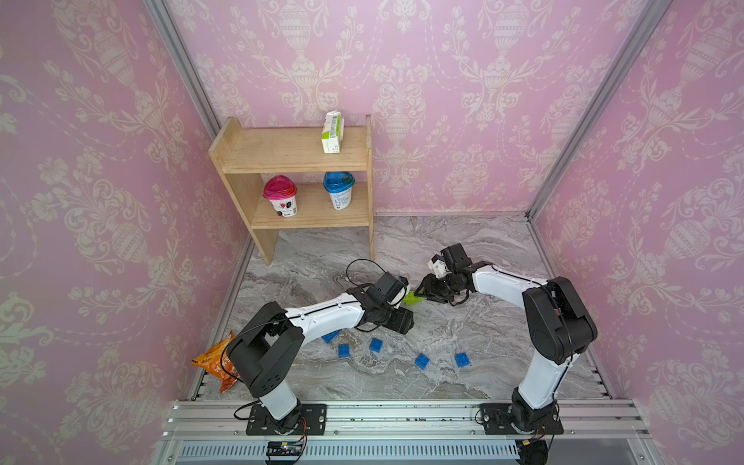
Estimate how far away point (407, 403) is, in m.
0.788
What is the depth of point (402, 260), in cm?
107.9
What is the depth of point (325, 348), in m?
0.875
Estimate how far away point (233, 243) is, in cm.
110.5
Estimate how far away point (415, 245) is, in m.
1.130
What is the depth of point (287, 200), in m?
0.868
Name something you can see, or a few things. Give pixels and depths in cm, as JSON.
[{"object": "blue small lego", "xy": [462, 360], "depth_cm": 83.5}, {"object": "blue lid yogurt cup", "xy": [340, 184], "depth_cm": 87.8}, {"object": "blue small lego", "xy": [422, 360], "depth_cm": 83.4}, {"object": "wooden two-tier shelf", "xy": [234, 145], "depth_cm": 80.1}, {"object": "blue small lego", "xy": [376, 345], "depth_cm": 86.3}, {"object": "blue small lego", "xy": [343, 350], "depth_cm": 85.5}]
